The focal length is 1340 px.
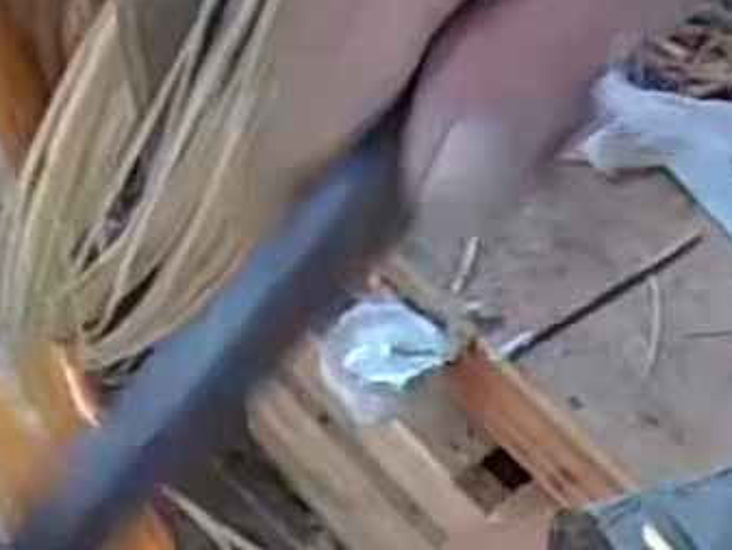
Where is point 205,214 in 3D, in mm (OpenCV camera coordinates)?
(-76, -29, 655)

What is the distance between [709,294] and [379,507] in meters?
0.21

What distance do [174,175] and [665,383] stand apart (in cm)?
24.6

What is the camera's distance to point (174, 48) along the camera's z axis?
62.5cm

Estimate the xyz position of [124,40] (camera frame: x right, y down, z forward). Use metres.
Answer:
(-0.107, -0.104, 0.616)

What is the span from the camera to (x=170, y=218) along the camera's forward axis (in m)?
0.66

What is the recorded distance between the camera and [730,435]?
0.56 m

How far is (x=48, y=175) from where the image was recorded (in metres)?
0.65

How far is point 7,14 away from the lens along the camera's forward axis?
2.200 feet

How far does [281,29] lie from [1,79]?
161mm

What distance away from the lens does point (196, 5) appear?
62.2 centimetres

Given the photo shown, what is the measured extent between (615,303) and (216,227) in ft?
0.65

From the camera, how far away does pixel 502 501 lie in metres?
0.62

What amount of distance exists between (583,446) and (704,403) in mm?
56

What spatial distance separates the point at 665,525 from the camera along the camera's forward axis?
1.402 ft

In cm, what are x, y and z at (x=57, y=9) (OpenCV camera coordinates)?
(-14.9, -12.9, 67.6)

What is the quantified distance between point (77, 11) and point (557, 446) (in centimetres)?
31.8

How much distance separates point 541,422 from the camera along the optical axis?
57.9 cm
